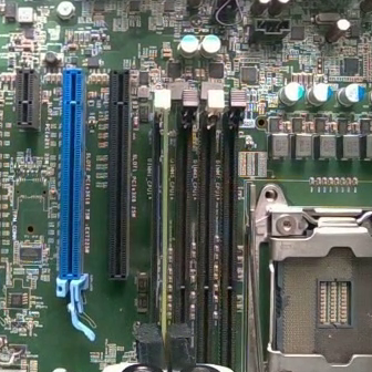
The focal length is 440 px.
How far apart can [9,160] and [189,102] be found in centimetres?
8.6

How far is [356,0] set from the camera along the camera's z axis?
20.5cm

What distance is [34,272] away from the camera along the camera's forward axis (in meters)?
0.193

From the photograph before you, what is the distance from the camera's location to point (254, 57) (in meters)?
0.201

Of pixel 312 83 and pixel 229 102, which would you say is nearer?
pixel 229 102

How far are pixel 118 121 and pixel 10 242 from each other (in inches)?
2.91

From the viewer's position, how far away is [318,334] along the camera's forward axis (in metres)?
0.201

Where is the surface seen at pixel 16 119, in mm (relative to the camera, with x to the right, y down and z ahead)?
(-77, -30, 191)

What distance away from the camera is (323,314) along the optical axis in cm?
20.2

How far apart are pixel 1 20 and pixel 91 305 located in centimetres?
13.7

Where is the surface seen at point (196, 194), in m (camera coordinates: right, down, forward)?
(0.004, 0.004, 0.197)

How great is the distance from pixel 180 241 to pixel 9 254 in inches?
3.05

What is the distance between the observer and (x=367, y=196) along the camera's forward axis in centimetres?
20.6

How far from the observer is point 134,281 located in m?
0.197

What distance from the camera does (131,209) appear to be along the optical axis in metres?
0.196

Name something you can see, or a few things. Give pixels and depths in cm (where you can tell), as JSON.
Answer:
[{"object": "empty silver processor socket", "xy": [338, 288], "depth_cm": 20.3}, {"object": "ram", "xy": [165, 233]}]
